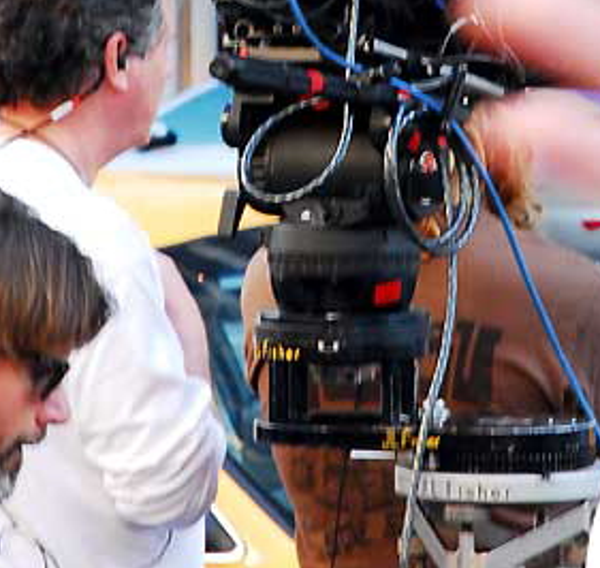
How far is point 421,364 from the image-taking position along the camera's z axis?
363 cm

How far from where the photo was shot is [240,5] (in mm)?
3266

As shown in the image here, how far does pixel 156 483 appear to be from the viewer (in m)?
3.32

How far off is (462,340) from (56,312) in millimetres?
987

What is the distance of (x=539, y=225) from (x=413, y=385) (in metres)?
0.61

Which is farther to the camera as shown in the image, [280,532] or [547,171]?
[280,532]

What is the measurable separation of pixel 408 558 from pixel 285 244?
1.62ft

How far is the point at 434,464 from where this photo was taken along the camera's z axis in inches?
122

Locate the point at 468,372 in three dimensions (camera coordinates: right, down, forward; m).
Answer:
(0.24, 0.13, 3.55)

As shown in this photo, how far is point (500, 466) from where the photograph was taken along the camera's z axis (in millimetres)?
3078

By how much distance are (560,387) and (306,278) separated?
1.53 ft

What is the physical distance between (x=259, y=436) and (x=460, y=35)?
61 centimetres

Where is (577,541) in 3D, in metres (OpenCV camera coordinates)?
(0.36, 0.33, 3.16)

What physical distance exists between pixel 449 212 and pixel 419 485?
0.45 m

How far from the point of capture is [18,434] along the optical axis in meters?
2.76

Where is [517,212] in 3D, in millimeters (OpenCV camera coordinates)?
(325, -107, 3656)

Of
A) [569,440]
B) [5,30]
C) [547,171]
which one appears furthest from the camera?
[5,30]

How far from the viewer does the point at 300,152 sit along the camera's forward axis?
10.8ft

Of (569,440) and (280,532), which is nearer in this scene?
(569,440)

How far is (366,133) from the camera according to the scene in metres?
3.28

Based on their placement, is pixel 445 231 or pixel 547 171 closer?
pixel 547 171

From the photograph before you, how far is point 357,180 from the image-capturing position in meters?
3.26

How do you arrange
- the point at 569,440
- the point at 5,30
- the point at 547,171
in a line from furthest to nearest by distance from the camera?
the point at 5,30 > the point at 569,440 > the point at 547,171
